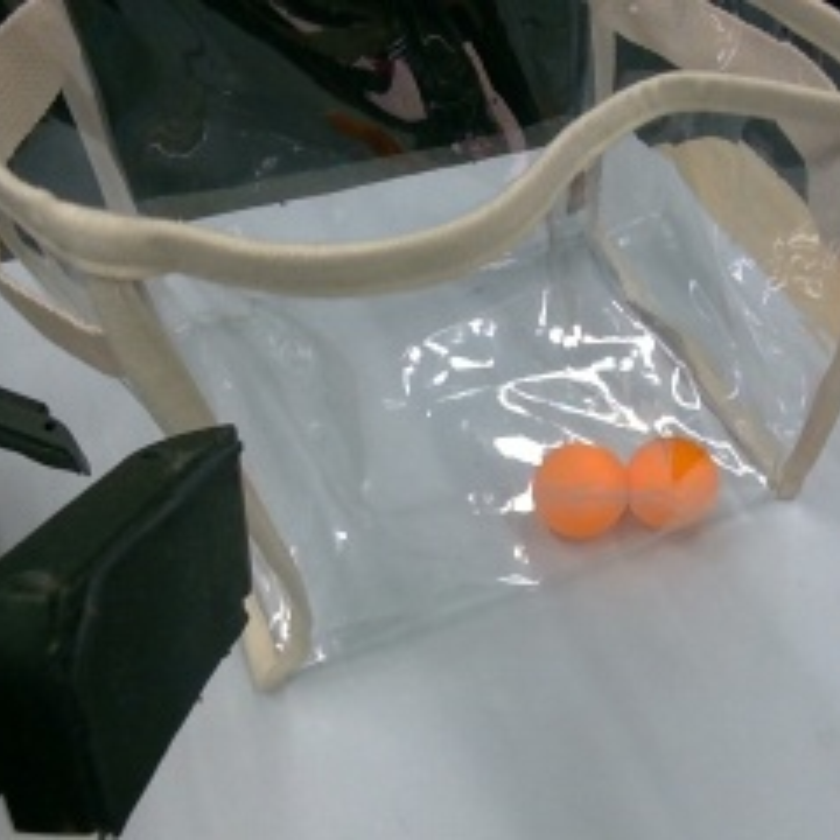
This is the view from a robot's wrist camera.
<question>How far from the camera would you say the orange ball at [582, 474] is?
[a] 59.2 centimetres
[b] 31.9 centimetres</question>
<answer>[b] 31.9 centimetres</answer>
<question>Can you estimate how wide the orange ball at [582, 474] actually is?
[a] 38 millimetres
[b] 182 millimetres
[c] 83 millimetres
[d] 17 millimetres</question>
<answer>[a] 38 millimetres</answer>
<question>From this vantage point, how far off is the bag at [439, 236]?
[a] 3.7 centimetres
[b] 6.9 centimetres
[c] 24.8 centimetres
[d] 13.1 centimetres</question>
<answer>[d] 13.1 centimetres</answer>
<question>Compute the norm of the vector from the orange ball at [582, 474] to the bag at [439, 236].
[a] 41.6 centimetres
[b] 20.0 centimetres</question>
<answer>[b] 20.0 centimetres</answer>
